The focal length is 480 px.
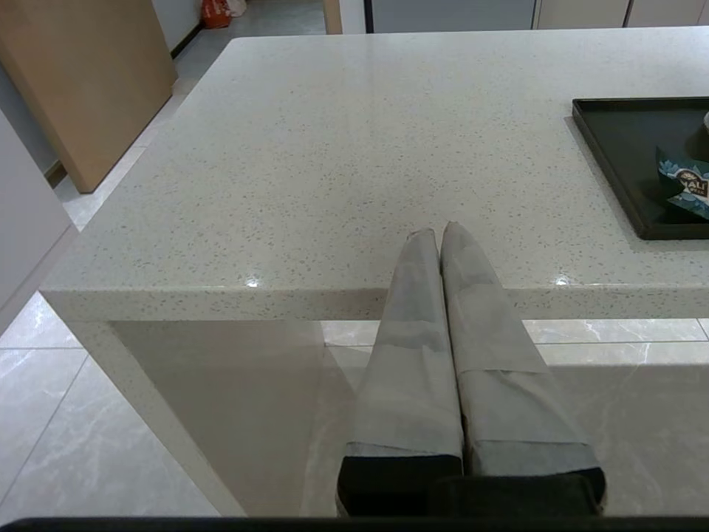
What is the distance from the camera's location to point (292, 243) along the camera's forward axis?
0.404m

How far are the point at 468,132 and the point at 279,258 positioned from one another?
0.279 m

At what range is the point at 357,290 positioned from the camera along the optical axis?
1.179 ft

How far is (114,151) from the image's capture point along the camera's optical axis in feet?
6.527

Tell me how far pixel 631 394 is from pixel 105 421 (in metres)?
1.248

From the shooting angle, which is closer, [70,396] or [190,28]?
[70,396]

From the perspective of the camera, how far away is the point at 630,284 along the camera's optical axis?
35.0 centimetres

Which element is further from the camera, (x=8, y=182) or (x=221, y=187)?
(x=8, y=182)

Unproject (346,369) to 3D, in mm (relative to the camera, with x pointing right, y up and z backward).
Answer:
(-18, -265, -1238)

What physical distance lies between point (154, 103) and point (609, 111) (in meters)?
2.284

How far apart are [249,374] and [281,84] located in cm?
40.7

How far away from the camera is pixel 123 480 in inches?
40.10

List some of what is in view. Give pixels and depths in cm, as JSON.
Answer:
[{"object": "tray", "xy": [608, 169], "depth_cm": 44.3}]

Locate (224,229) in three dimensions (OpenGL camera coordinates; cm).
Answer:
(-11.0, 3.1, -42.0)

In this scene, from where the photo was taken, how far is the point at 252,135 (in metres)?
0.549

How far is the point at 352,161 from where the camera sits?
1.643 ft

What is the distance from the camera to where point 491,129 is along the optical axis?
53.6cm

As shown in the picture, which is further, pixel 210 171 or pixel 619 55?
pixel 619 55
